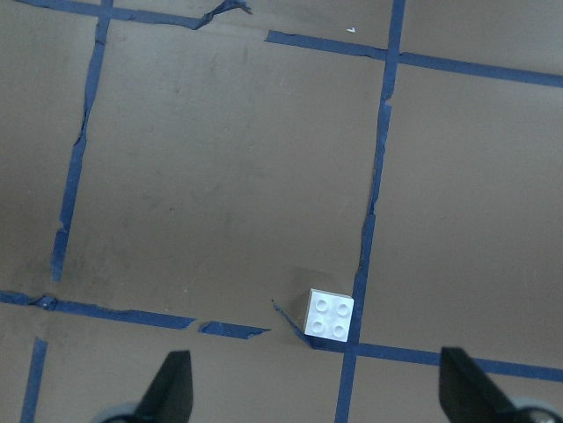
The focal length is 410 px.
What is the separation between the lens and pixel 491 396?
0.367ft

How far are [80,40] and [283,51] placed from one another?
0.166 metres

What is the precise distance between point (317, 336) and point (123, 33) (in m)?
0.285

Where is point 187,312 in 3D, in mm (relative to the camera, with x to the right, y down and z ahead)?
(-75, 79, 320)

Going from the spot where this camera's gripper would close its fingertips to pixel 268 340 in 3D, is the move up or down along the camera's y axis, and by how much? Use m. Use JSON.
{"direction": "down", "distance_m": 0.043}

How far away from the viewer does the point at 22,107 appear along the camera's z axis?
329 millimetres

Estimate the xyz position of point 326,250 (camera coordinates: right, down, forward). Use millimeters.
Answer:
(35, 31, 325)

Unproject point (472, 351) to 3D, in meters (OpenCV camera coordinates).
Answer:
(0.149, 0.110, 0.322)

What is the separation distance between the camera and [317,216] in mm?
327

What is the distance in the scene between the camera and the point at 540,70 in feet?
1.107

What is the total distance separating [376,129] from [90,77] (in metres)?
0.235

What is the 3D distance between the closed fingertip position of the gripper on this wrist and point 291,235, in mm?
170

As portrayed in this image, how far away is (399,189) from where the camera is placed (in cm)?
32.9

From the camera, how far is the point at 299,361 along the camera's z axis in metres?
0.318

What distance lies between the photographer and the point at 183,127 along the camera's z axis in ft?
1.081

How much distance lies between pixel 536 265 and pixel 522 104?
13.2 cm

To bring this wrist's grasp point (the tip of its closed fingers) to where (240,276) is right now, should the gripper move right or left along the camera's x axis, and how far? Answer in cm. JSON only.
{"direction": "left", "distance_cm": 4.5}

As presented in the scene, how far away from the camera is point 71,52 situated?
33.2 cm

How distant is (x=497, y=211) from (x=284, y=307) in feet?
0.615

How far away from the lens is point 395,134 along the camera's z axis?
0.332 m

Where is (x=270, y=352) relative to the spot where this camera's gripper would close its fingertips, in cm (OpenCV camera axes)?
(-2.2, 5.2, 15.8)

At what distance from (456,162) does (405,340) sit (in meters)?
0.148
